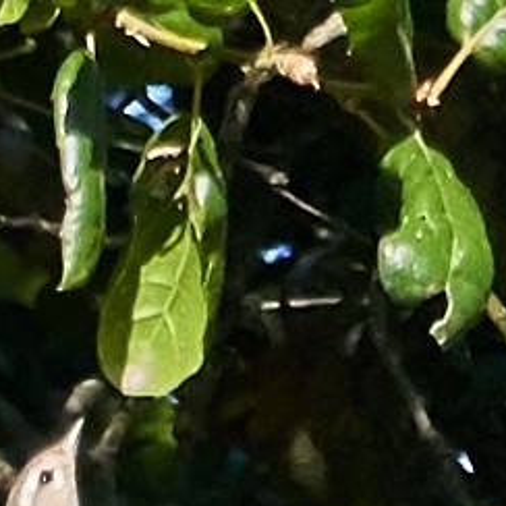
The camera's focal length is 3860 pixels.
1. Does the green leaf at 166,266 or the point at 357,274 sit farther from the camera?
The point at 357,274.
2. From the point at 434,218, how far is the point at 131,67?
Approximately 0.078 meters.
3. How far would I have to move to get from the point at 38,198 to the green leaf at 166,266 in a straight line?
Approximately 0.268 meters.
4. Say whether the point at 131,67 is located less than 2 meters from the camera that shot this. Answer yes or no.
Yes.
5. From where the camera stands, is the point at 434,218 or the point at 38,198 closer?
The point at 434,218.
